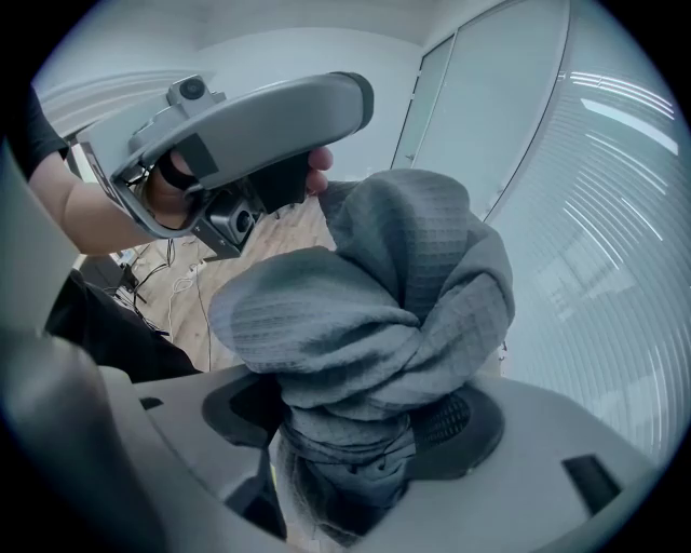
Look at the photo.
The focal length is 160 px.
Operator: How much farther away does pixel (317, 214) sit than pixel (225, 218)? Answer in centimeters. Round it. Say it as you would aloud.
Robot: Two hundred ten centimetres
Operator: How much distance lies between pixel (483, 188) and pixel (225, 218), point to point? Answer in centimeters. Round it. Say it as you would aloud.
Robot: Ninety-two centimetres
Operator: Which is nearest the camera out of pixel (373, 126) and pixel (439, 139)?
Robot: Pixel (439, 139)
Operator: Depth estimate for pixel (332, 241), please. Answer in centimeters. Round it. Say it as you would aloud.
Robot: One hundred eighty-nine centimetres
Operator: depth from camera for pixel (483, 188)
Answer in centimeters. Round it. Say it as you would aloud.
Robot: Fifty-six centimetres
